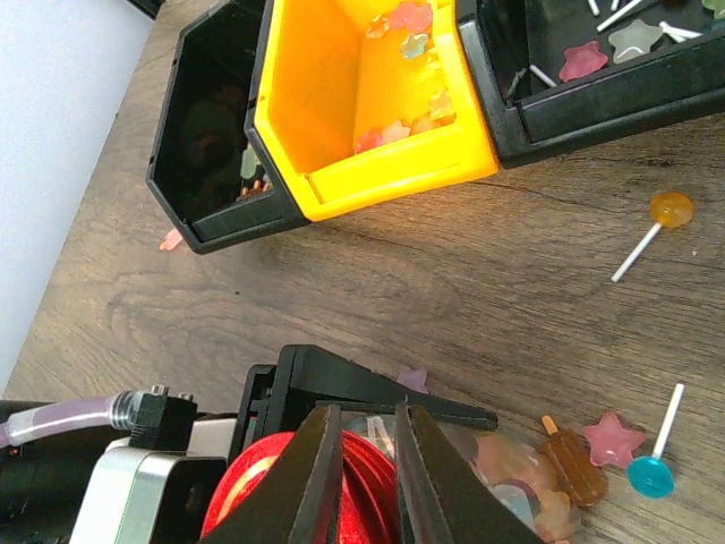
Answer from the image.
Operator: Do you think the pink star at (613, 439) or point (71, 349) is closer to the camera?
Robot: Of the pink star at (613, 439) and point (71, 349), nearest the camera position is the pink star at (613, 439).
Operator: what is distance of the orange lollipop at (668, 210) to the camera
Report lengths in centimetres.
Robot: From the viewpoint of this photo, the orange lollipop at (668, 210) is 17.6 cm away.
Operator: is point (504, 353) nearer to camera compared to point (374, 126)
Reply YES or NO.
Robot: YES
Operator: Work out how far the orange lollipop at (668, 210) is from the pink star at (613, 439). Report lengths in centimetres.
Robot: A straight line from the orange lollipop at (668, 210) to the pink star at (613, 439) would be 9.4 cm long.
